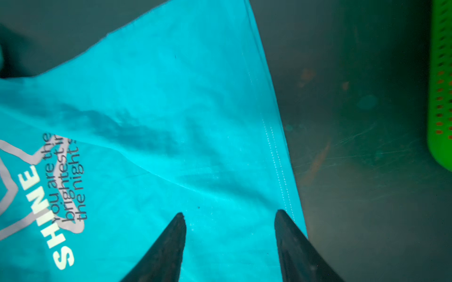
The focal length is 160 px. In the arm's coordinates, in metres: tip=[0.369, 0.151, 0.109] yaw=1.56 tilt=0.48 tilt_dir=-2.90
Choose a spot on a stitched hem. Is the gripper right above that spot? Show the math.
Stitched hem: pixel (276, 156)
Where the gripper would land: (234, 179)
Offset right in the image ≈ 0.048 m
Offset up in the image ≈ 0.026 m
Image right, in the arm's axes = (cos(yaw), sin(yaw)) = (cos(1.56), sin(1.56)) = (0.011, 1.000)
Image up, in the arm's axes = (-sin(yaw), cos(yaw)) = (-1.000, 0.011)
Move = offset right × image right + offset up × image up = 0.048 × (0.011, 1.000) + 0.026 × (-1.000, 0.011) = (-0.025, 0.048) m
New position = tip + move = (0.369, 0.151) + (-0.025, 0.048) = (0.344, 0.199) m
Distance to move = √((-0.025)² + 0.048²) = 0.054 m
Lined up (within 0.02 m)? 0.054 ≥ 0.02, so no
